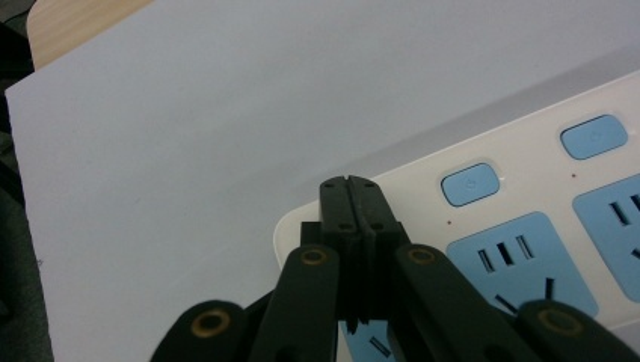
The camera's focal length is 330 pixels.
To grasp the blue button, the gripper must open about 1.1 cm.
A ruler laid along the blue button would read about 1.9 cm.
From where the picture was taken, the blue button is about 11.3 cm away.
